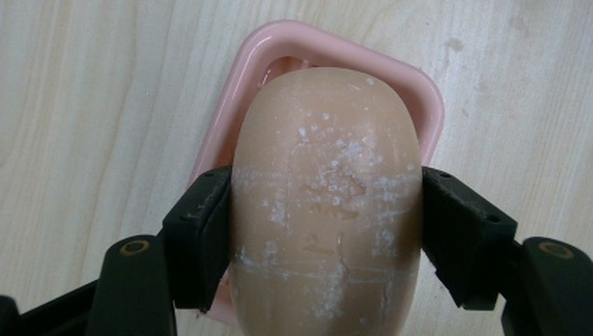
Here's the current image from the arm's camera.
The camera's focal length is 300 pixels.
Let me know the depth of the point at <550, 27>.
It's roughly 14.5 centimetres from the lens.
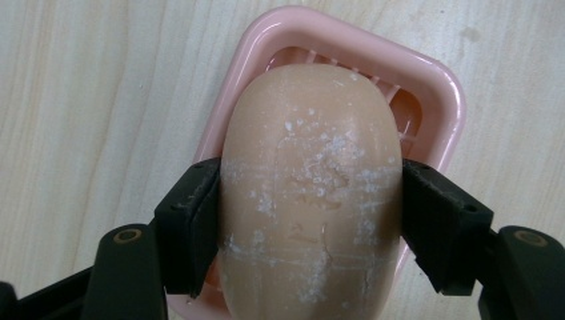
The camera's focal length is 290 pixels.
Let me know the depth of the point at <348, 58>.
It's roughly 10.7 centimetres from the lens.
